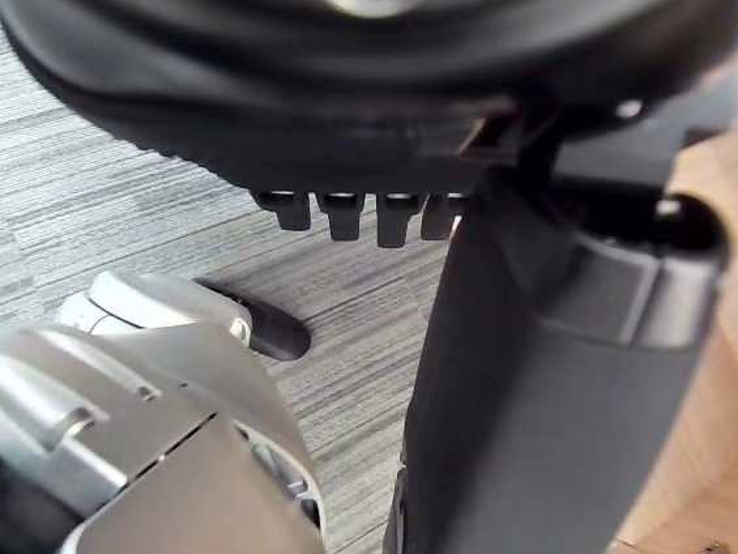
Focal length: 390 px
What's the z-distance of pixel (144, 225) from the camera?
Roughly 571 millimeters.

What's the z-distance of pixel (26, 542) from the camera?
Looks like 79 millimeters.

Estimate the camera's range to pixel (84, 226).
Close to 553 millimeters.

